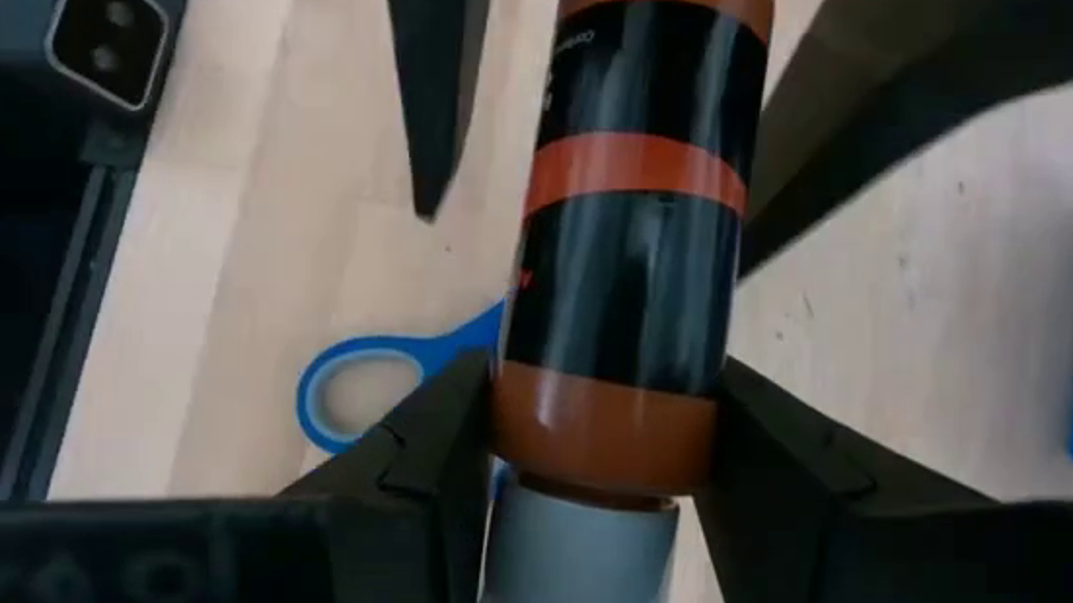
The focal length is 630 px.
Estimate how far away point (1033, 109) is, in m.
0.22
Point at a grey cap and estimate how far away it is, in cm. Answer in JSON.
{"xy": [581, 557], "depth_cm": 7.0}
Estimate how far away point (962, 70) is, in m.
0.08
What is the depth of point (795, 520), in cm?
6.6
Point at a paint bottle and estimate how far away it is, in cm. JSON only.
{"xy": [606, 384], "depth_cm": 7.2}
